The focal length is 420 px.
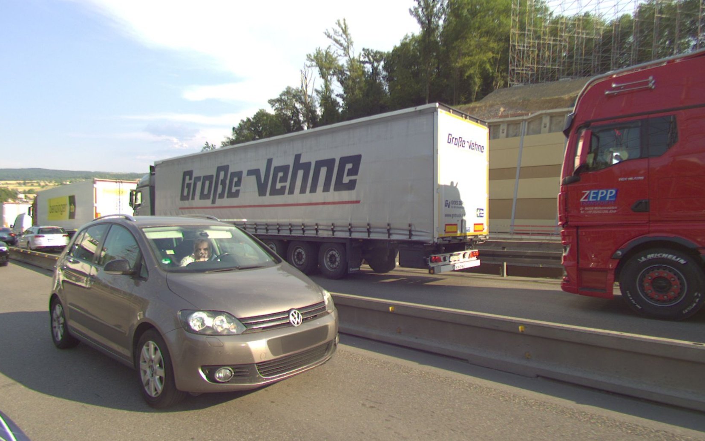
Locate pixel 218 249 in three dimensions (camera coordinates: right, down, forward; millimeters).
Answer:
(-1752, 374, 5514)

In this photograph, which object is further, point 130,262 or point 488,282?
point 488,282

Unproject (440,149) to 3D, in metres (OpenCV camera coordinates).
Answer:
(1.84, -1.45, 8.95)

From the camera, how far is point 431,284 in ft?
33.6

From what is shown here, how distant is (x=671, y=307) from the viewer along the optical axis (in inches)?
242

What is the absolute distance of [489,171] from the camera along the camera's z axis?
35.6 ft

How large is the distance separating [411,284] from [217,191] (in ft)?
26.1

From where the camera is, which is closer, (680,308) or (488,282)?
(680,308)

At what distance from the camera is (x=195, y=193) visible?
1558 centimetres

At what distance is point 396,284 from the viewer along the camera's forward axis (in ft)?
33.3

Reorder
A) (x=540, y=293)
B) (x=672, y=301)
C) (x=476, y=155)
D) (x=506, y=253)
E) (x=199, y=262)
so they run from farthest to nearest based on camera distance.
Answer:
(x=506, y=253) → (x=476, y=155) → (x=540, y=293) → (x=672, y=301) → (x=199, y=262)

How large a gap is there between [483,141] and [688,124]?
4.70 m

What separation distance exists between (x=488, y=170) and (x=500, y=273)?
3260 mm

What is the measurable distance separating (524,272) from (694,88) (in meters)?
6.69

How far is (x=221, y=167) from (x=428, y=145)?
26.3 ft

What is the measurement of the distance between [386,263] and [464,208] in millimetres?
3232

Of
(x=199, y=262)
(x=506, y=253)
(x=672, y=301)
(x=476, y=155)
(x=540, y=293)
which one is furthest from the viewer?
(x=506, y=253)

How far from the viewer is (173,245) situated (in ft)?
20.2

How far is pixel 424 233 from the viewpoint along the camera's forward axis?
9227 mm

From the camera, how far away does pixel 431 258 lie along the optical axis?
9454 millimetres

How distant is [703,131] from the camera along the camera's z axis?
6.01 metres

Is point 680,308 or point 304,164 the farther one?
point 304,164

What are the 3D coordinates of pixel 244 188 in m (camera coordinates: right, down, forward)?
(-3.45, -0.98, 13.54)
